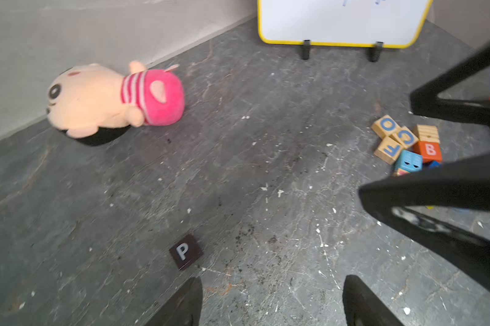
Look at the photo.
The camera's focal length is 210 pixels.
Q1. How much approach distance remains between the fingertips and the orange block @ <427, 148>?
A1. about 23.4 cm

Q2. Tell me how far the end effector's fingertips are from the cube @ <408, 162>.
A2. about 29.3 cm

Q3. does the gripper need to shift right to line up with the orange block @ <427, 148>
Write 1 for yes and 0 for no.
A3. 1

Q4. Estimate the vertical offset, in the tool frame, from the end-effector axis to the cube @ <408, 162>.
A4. down by 3.4 cm

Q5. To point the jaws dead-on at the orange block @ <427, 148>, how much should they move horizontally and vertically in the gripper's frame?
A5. right by 23.6 cm, down by 2.2 cm

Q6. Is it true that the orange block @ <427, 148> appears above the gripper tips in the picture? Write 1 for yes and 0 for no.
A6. 1

